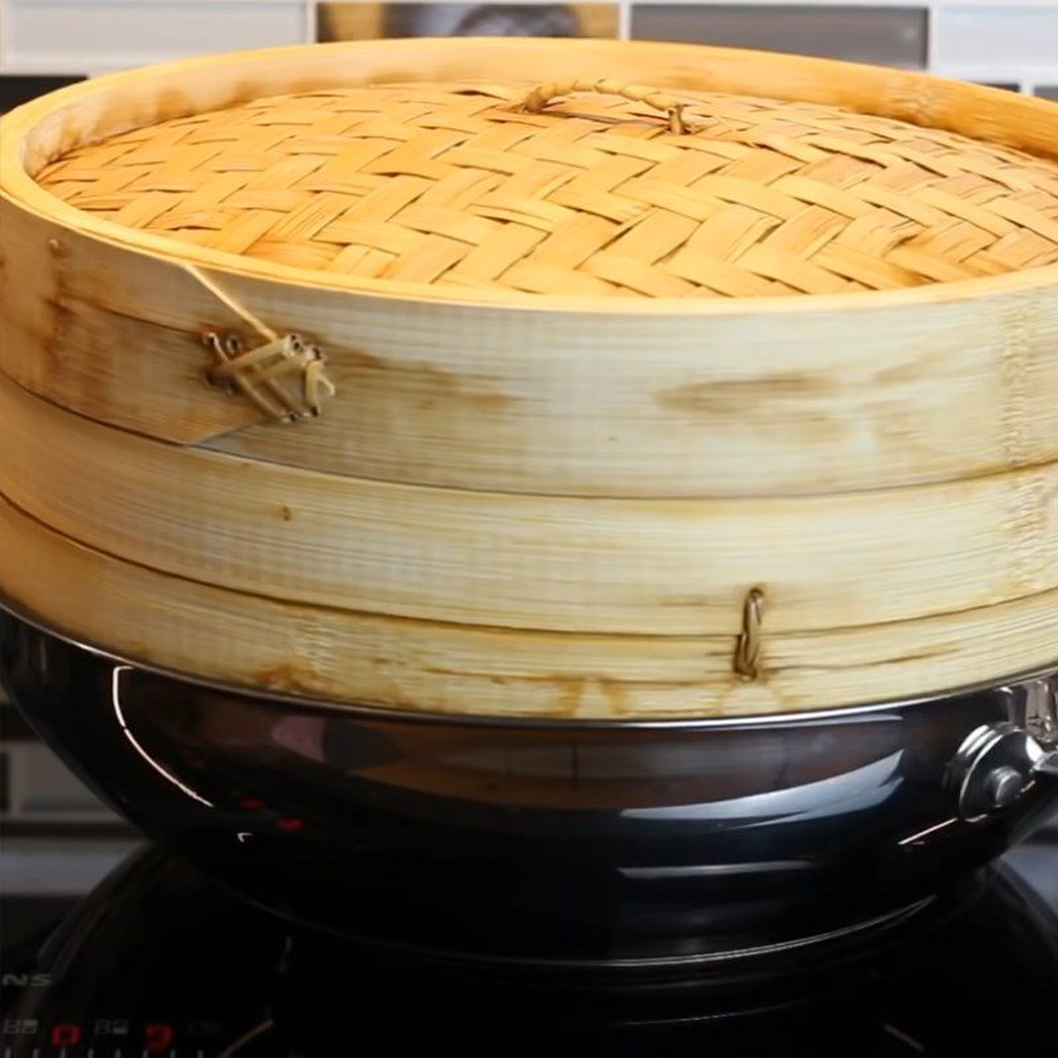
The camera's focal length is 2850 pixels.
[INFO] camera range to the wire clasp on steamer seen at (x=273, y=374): 62.2 cm
